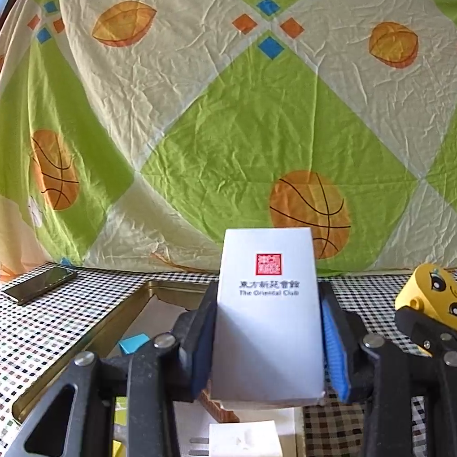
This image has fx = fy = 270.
How much jaw opening does the white box at (267, 357) require? Use inches. 1.5
Say which is nearer to the lens: the white box at (267, 357) or the dark phone at (48, 280). white box
Measure the dark phone at (48, 280) to the white box at (267, 357), straight line. Use inches. 19.5
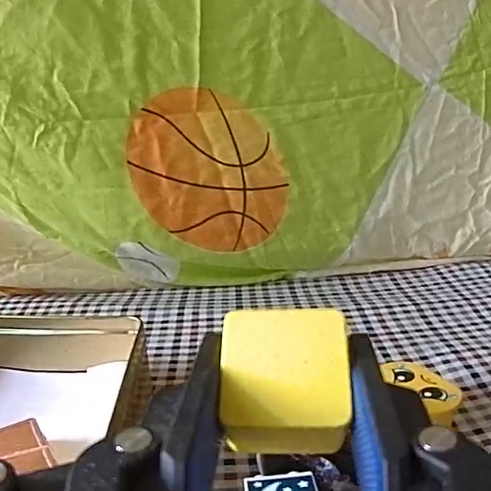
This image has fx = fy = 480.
How much jaw opening does the yellow rounded block at (282, 361) require? Use inches. 1.1
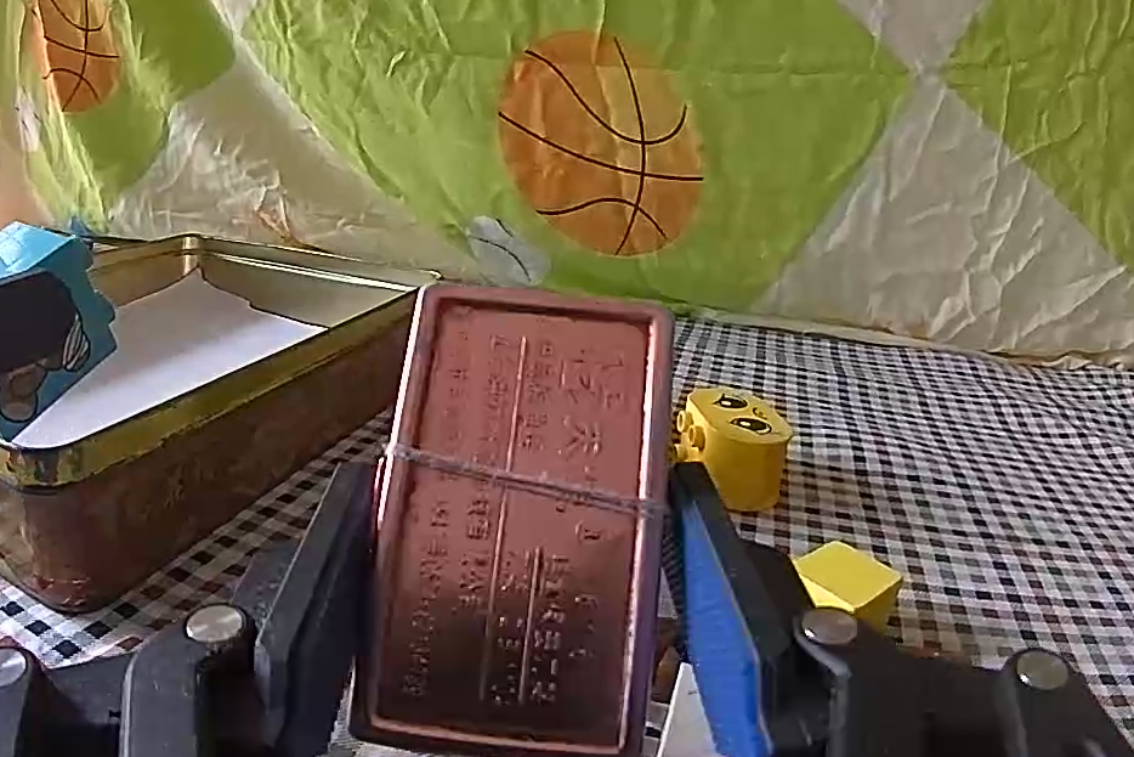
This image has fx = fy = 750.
How much jaw opening does the copper plate at (510, 632) require? Use inches. 1.6
